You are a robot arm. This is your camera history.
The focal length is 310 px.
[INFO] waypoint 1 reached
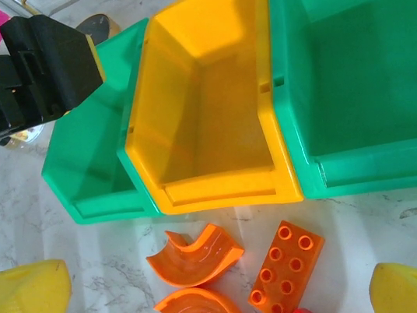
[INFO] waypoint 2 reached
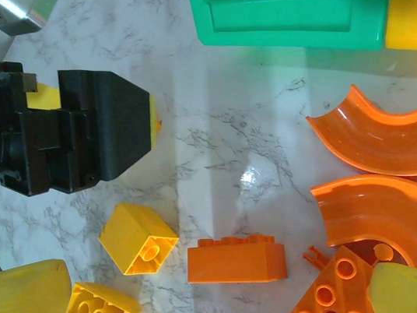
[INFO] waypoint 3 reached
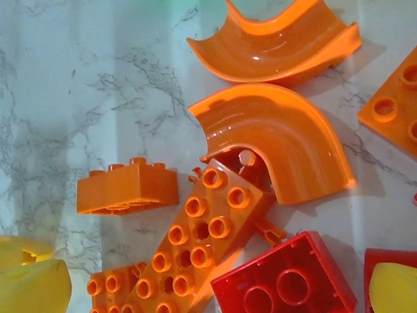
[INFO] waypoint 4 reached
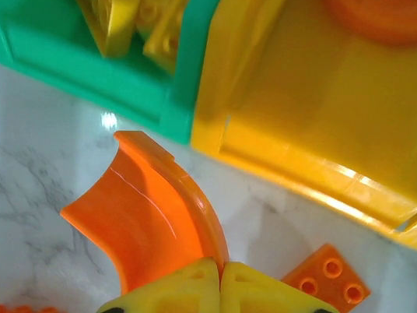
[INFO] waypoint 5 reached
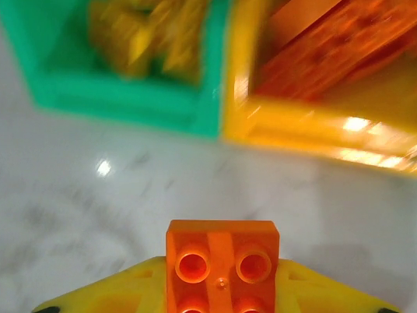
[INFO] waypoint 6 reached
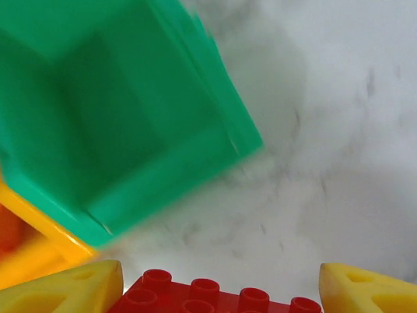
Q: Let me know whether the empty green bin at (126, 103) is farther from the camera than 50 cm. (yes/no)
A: No
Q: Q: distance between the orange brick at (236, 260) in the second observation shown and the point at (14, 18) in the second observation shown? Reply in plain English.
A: In the real scene, the orange brick at (236, 260) in the second observation shown and the point at (14, 18) in the second observation shown are separated by 17.1 cm, point to point.
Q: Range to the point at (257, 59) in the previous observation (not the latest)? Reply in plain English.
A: The point at (257, 59) in the previous observation (not the latest) appears at a camera distance of 18.4 cm.
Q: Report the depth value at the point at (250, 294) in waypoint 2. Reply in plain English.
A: Looking through the camera, the point at (250, 294) in waypoint 2 is about 18.1 cm away.
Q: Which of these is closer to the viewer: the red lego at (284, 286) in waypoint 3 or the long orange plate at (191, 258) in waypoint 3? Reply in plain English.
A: Of the red lego at (284, 286) in waypoint 3 and the long orange plate at (191, 258) in waypoint 3, the one in front from the camera's view is the red lego.
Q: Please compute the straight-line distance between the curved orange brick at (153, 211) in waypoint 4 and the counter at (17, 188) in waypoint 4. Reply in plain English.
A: The direct distance between the curved orange brick at (153, 211) in waypoint 4 and the counter at (17, 188) in waypoint 4 works out to 13.3 cm.
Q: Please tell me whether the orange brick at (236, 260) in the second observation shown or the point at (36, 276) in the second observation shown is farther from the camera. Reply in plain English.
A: Given the orange brick at (236, 260) in the second observation shown and the point at (36, 276) in the second observation shown, the farther one from the lens is the orange brick at (236, 260) in the second observation shown.
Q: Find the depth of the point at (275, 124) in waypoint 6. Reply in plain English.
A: The distance from the camera to the point at (275, 124) in waypoint 6 is 20.5 cm.
